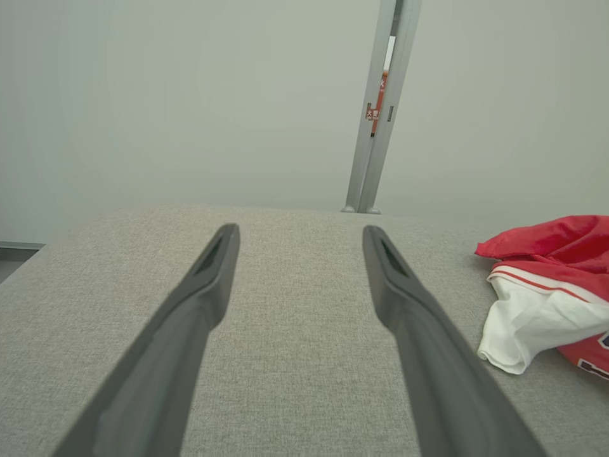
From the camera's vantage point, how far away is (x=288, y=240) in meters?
0.394

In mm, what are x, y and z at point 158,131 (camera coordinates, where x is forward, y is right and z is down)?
(686, -335, -223)

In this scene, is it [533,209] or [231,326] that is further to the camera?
[533,209]

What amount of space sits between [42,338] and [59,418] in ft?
0.263

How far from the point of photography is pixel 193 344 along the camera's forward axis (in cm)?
7.0

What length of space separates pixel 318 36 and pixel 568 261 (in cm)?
57.7

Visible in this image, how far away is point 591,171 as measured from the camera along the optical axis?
82.3 centimetres

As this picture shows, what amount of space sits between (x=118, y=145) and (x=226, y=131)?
0.839ft

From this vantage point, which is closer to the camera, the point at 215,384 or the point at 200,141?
the point at 215,384

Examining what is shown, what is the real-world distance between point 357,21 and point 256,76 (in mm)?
233

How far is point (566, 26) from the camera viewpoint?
2.113 ft

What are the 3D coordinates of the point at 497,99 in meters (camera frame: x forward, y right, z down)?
(0.711, 0.445, -0.297)

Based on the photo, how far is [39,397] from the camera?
0.660ft

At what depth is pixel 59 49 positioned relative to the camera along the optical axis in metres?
0.585

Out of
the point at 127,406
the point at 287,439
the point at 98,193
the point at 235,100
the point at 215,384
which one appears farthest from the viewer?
the point at 98,193

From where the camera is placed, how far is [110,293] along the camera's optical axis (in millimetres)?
289

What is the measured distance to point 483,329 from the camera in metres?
0.294

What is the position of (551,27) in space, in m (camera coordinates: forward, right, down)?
(0.644, 0.532, -0.431)

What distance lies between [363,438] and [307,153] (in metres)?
0.624

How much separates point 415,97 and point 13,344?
777mm

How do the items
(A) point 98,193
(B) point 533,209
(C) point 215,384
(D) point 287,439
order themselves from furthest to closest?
1. (B) point 533,209
2. (A) point 98,193
3. (C) point 215,384
4. (D) point 287,439

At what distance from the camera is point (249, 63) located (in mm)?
633

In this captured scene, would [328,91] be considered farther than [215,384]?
Yes
